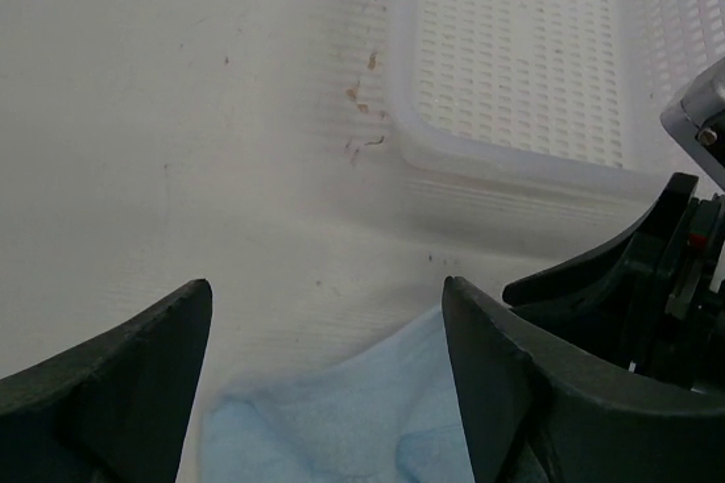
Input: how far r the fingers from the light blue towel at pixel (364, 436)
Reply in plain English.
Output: Straight-line range from the fingertips to the light blue towel: 18.8 centimeters.
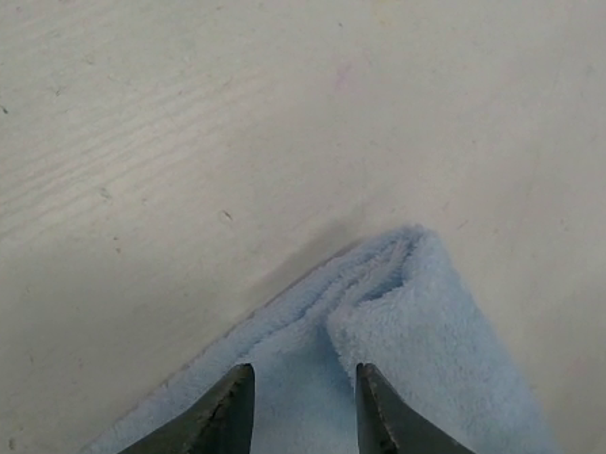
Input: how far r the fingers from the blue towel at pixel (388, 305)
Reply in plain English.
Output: Straight-line range from the fingertips to the blue towel: 5.3 centimeters.
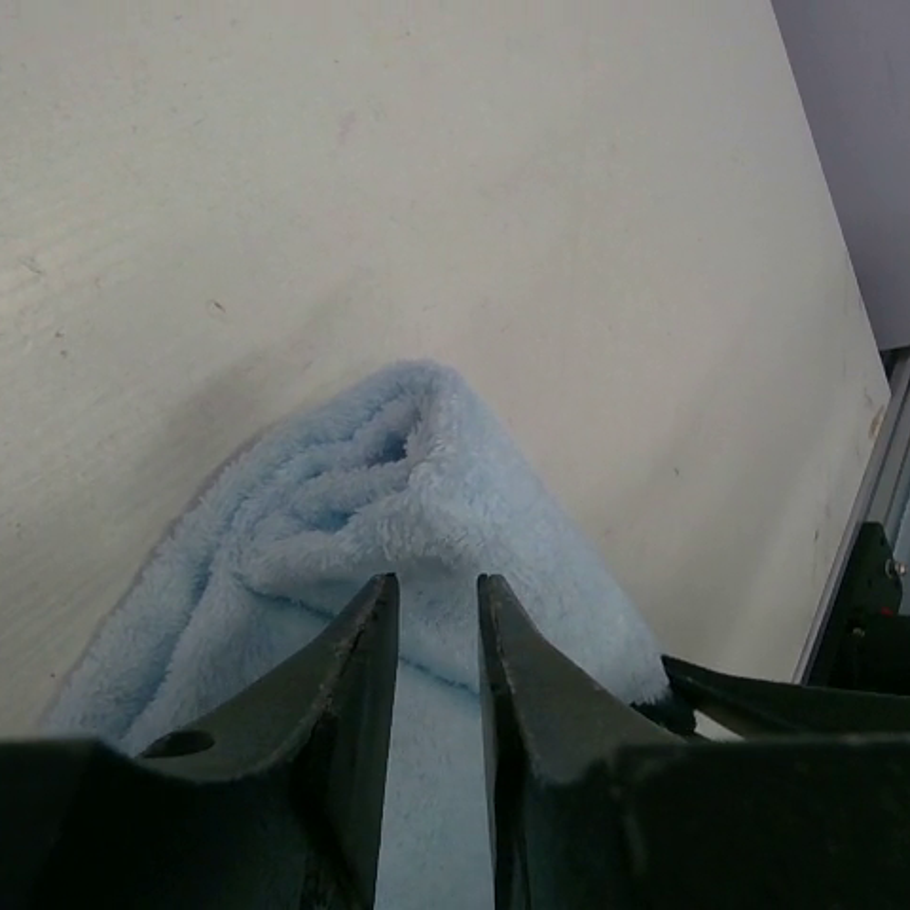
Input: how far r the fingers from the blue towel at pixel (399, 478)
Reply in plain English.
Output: Straight-line range from the fingertips to the blue towel: 3.2 centimeters.
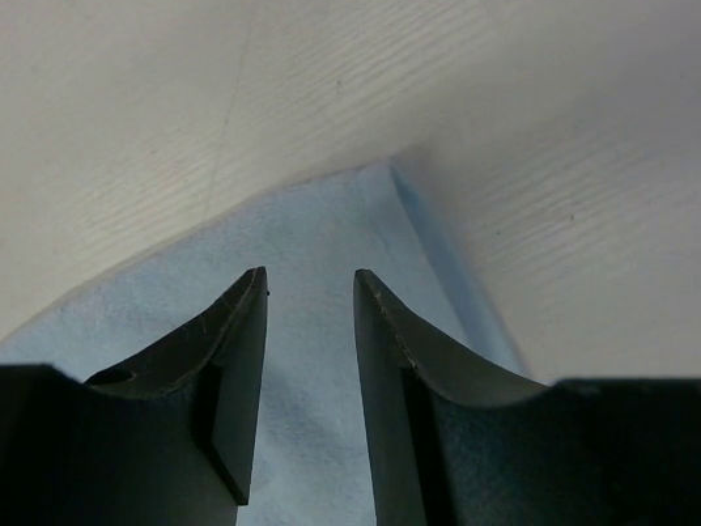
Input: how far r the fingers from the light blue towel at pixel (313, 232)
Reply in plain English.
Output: Straight-line range from the fingertips to the light blue towel: 6.3 centimeters.
